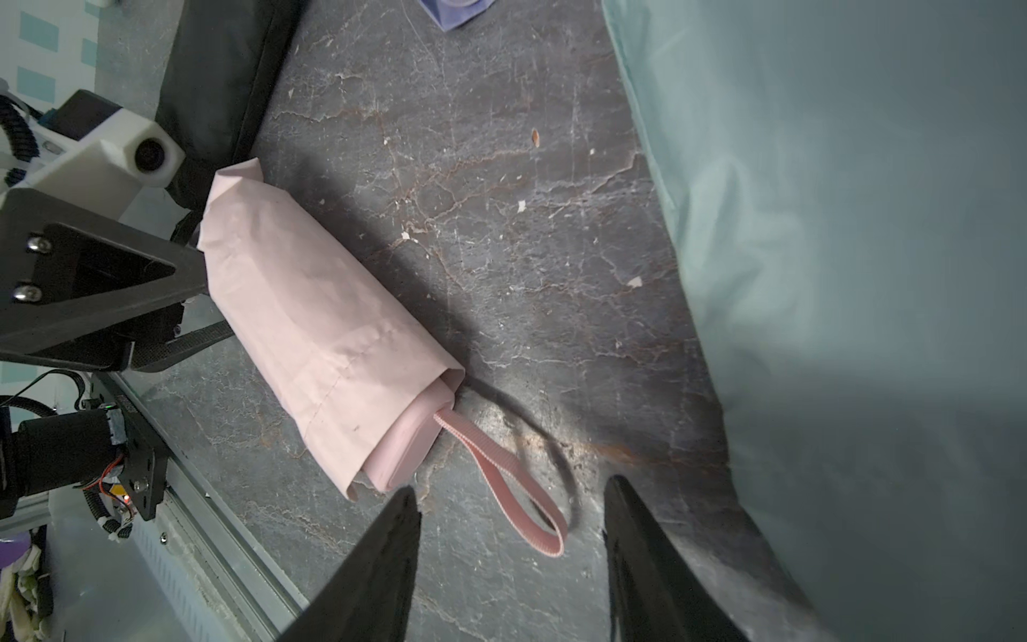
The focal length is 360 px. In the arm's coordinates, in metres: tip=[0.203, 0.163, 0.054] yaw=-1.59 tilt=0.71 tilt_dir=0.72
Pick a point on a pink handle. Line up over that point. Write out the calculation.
Pink handle: pixel (493, 458)
Spot straight below the gripper: (568, 460)
Offset right in the image ≈ -0.021 m
Offset up in the image ≈ 0.003 m
Image right, in the arm's axes = (cos(yaw), sin(yaw)) = (cos(-1.59), sin(-1.59)) = (-0.019, -1.000)
Image up, in the arm's axes = (-sin(yaw), cos(yaw)) = (1.000, -0.019)
Move = offset right × image right + offset up × image up = -0.021 × (-0.019, -1.000) + 0.003 × (1.000, -0.019) = (0.003, 0.021) m
New position = tip + move = (0.203, 0.163) + (0.003, 0.021) = (0.206, 0.184) m
Length of the move = √(0.003² + 0.021²) = 0.021 m
Already lined up (within 0.02 m)? 0.021 ≥ 0.02, so no
